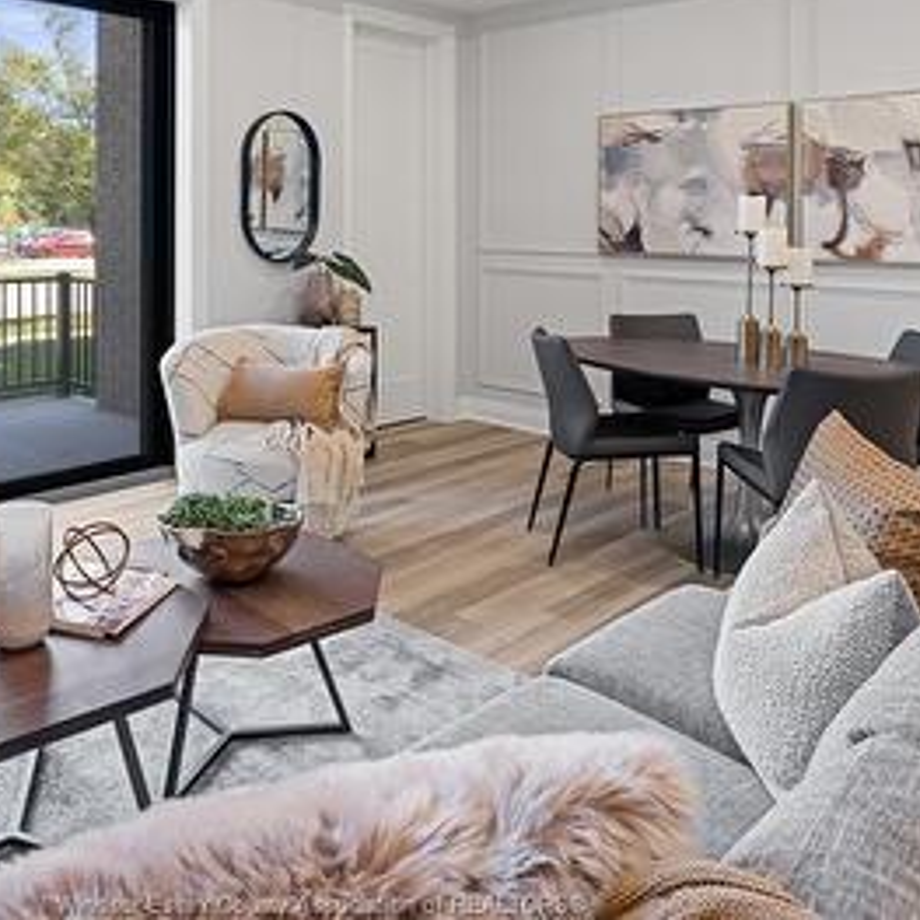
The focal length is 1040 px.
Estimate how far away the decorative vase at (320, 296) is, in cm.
543.8
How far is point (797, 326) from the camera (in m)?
3.88
